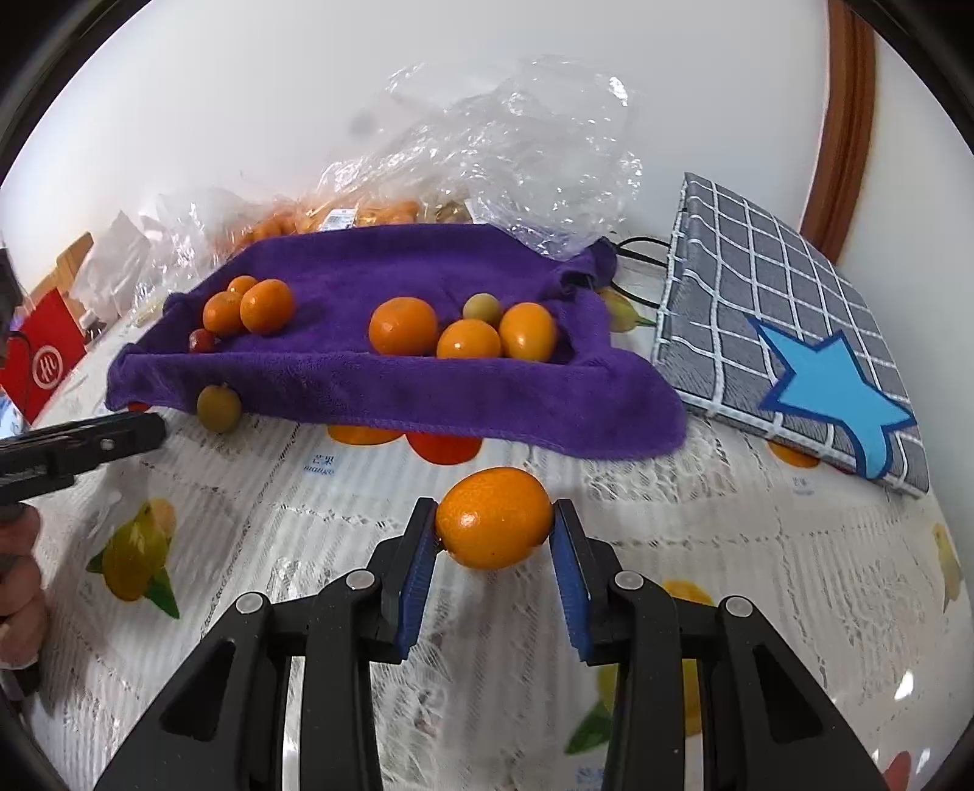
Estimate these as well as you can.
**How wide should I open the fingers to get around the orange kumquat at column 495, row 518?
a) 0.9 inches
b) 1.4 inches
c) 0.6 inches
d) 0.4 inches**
b

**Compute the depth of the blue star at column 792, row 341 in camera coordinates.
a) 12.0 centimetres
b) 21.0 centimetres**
b

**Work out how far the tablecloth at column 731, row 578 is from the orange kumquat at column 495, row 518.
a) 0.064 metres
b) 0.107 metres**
b

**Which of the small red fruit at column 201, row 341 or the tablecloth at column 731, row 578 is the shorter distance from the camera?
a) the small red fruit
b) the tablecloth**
b

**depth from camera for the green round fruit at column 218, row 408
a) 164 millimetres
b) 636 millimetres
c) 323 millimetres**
a

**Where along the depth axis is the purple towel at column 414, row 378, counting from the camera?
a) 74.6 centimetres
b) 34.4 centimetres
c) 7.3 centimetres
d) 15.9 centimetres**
d

